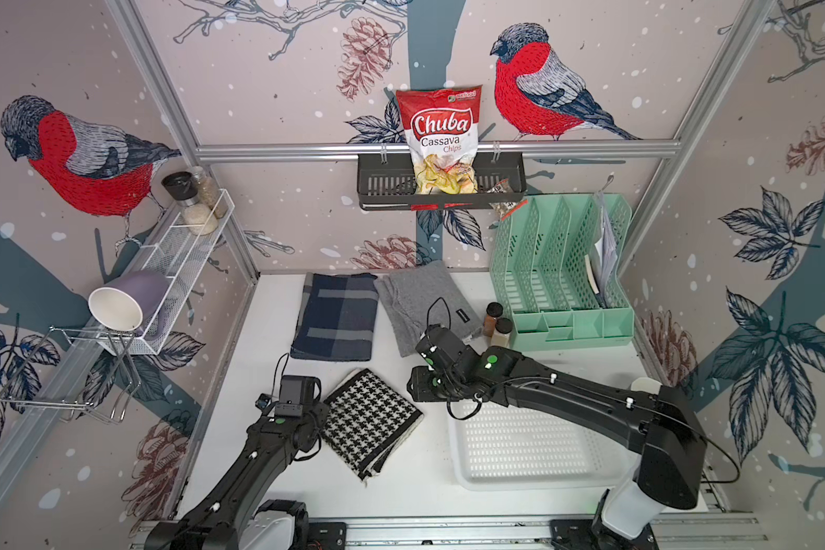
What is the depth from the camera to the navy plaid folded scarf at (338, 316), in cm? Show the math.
Actual size ~ 22.7 cm
Opposite edges: (299, 312), (376, 320)
Apparent size = sqrt((376 - 299)**2 + (320 - 312)**2) = 77 px
Focal length ~ 380 px
Depth = focal length * actual size / apparent size = 380 * 22.7 / 77 = 112.0 cm
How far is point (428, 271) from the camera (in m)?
1.193
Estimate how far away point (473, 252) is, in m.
1.237
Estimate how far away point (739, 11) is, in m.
0.748
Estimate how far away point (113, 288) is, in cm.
61.0
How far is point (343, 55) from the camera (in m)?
0.820
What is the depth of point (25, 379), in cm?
56.8
